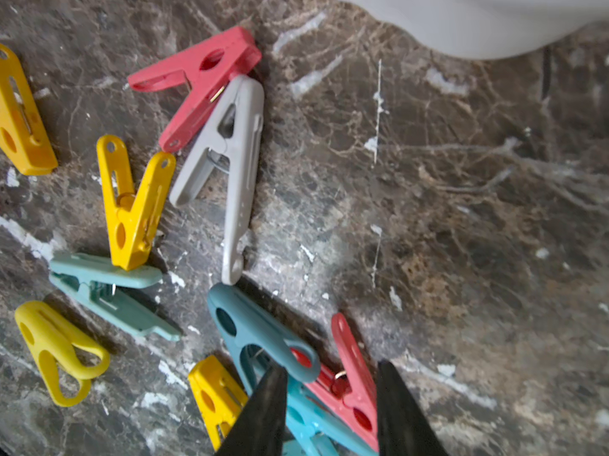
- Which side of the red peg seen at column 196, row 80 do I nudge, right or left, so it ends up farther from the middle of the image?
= right
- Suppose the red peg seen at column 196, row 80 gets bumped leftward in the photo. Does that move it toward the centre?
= no
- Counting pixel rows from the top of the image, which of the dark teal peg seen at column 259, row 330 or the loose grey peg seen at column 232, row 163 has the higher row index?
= the dark teal peg
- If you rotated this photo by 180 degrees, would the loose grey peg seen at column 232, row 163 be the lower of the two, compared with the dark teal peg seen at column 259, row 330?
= yes
